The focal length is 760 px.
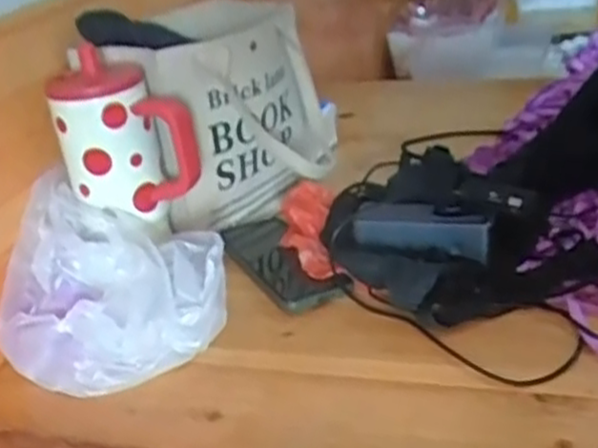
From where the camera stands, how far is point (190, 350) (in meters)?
0.598

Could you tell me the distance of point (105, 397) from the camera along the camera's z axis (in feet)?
2.040

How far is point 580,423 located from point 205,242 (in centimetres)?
34.1

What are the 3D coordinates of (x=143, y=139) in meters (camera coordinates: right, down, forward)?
(-0.140, -0.076, 0.694)

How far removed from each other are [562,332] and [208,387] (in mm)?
290

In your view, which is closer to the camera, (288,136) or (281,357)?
(281,357)

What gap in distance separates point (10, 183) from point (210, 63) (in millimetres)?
230

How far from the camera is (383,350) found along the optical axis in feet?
2.059

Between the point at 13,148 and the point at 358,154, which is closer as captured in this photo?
the point at 13,148

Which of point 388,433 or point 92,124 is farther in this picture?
point 92,124

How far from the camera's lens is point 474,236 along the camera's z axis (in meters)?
0.686

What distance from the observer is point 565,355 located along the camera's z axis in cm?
59.1

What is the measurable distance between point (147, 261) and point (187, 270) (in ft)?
0.122

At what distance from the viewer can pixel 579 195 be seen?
0.748 meters

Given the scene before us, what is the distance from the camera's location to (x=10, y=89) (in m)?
0.751

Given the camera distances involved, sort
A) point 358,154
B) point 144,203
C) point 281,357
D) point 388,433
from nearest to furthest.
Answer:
point 388,433 < point 281,357 < point 144,203 < point 358,154

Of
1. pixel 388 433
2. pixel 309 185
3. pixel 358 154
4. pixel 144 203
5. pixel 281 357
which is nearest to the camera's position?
pixel 388 433

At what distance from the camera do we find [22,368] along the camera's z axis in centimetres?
64.9

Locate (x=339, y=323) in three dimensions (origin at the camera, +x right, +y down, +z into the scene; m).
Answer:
(0.036, 0.089, 0.678)

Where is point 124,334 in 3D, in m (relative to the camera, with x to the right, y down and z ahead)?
(-0.141, 0.089, 0.623)

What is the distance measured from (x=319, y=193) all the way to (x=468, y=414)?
339mm

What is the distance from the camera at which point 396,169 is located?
0.829 m

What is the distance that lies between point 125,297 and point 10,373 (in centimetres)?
12.0
